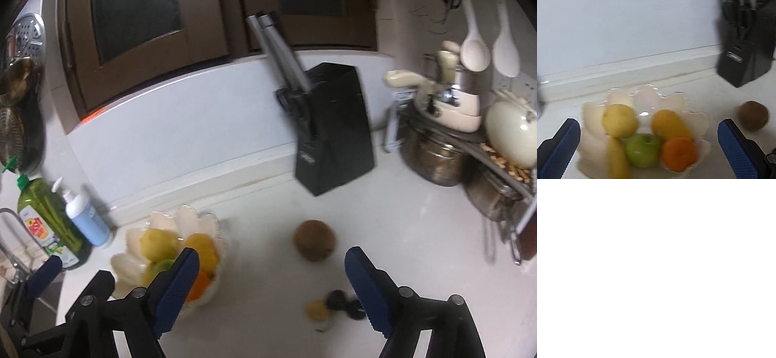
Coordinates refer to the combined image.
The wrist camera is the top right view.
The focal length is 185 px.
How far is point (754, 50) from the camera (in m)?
0.37
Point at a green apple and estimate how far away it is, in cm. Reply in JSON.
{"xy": [644, 150], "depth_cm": 22.7}
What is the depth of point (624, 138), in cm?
27.4
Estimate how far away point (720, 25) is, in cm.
44.9
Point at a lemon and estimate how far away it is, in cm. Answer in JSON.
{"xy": [620, 120], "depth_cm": 26.3}
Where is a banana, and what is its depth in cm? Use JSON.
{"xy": [618, 162], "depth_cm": 22.2}
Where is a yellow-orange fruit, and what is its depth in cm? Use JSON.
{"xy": [670, 124], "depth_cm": 26.8}
